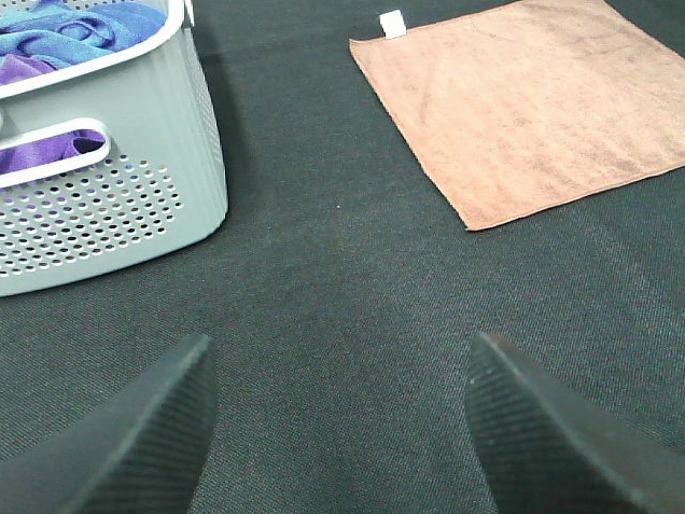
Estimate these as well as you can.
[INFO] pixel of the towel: [526, 100]
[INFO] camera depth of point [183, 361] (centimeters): 10.2
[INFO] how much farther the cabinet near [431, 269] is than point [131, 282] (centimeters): No cabinet in this image
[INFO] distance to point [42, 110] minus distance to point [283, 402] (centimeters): -5.3
